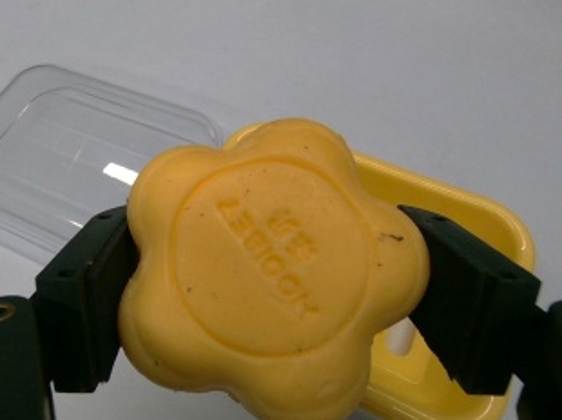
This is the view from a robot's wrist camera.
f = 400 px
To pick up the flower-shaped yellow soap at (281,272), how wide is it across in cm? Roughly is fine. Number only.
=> 6
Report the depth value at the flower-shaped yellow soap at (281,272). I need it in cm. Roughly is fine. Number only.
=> 7
